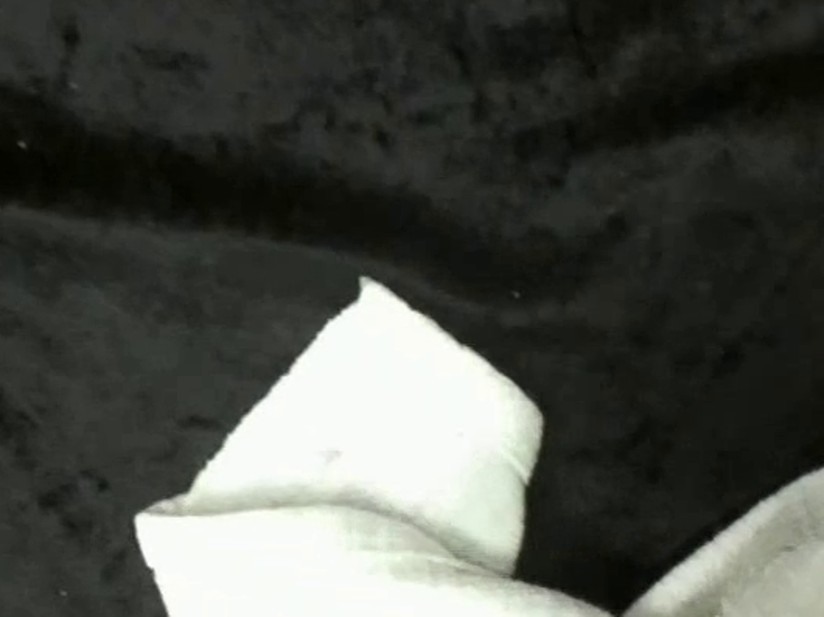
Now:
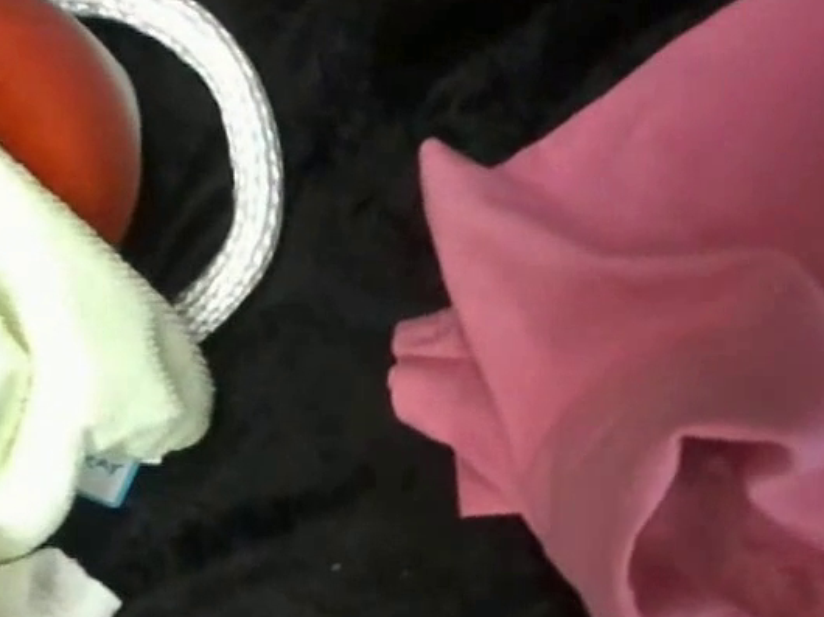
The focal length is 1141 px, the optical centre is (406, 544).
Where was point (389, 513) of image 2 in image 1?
out of view
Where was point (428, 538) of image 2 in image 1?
out of view
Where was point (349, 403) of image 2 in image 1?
out of view
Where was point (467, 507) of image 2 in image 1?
out of view
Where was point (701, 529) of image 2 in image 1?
out of view
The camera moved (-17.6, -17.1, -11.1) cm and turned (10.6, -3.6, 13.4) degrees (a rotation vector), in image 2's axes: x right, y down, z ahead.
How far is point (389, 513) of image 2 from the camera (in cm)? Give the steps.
Same point in image 1: out of view, so can't triangulate
Estimated depth: about 34.2 cm
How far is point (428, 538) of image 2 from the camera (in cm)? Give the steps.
Same point in image 1: out of view, so can't triangulate
Estimated depth: about 34.3 cm
